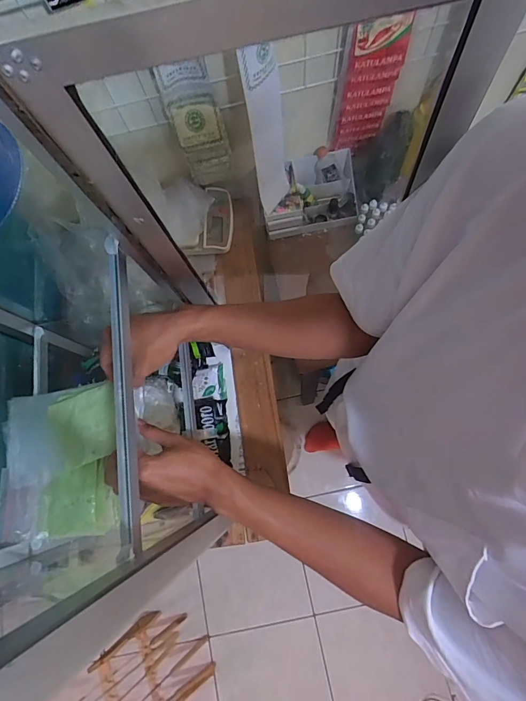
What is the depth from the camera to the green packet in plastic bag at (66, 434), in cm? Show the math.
Opposite edges: (5, 445), (115, 425)
Physical size parallel to the image plane: about 15.6 cm
Apparent size = sqrt((115 - 5)^2 + (445 - 425)^2) = 112 px
Focal length: about 390 px
Distance = focal length * physical size / apparent size = 390 * 15.6 / 112 = 54.3 cm
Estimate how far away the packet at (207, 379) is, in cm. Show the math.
Opposite edges: (218, 362), (218, 400)
Physical size parallel to the image plane: about 7.6 cm
Apparent size = 400 - 362 = 38 px
Distance = focal length * physical size / apparent size = 390 * 7.6 / 38 = 78.0 cm
